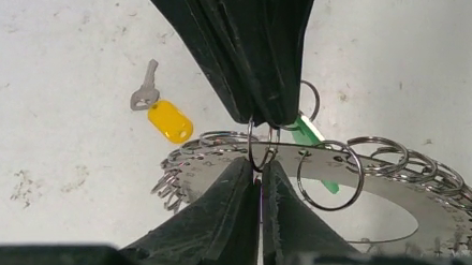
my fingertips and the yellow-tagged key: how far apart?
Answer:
Approx. 239 mm.
